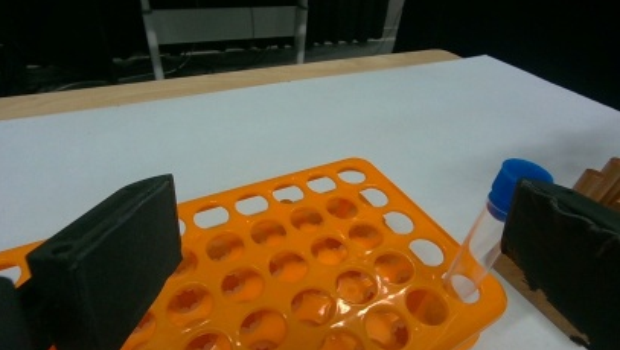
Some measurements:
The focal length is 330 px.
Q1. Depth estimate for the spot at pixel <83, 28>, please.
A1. 53.8 in.

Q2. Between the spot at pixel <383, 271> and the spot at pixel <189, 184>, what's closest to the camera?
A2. The spot at pixel <383, 271>.

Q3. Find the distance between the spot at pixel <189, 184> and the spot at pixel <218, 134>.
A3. 3.0 in.

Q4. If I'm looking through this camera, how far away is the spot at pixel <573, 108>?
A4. 17.8 in.

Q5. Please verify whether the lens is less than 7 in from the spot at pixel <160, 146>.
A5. No.

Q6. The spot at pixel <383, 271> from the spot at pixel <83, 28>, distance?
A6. 66.6 in.

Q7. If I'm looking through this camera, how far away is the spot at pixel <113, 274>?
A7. 2.4 in.

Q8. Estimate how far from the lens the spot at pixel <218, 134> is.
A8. 12.6 in.

